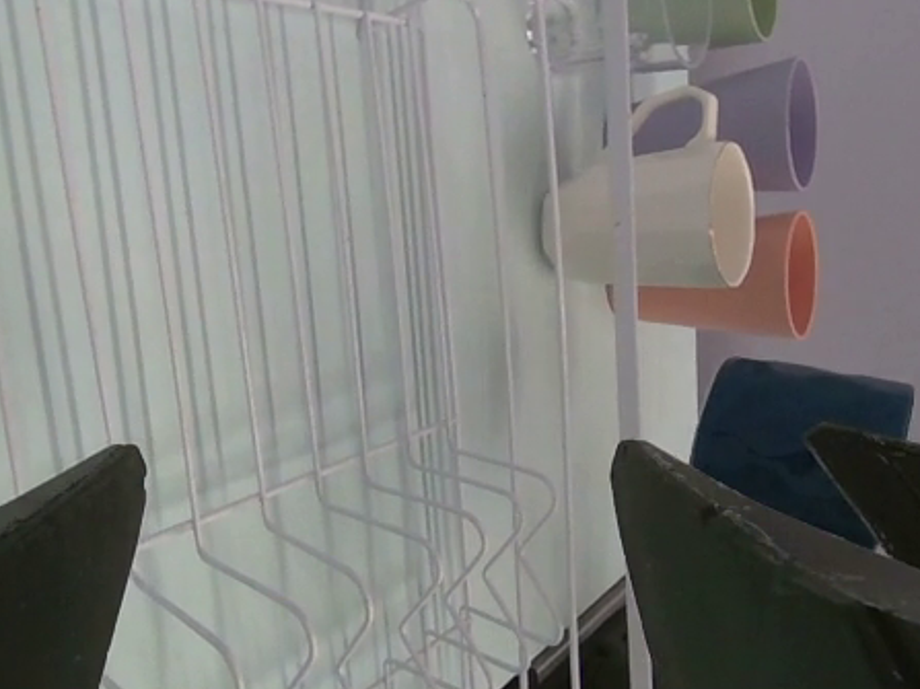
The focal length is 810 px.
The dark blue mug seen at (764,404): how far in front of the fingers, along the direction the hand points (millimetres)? 147 millimetres
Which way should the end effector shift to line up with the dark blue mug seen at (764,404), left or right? Right
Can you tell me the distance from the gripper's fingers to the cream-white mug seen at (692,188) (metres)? 0.352 metres
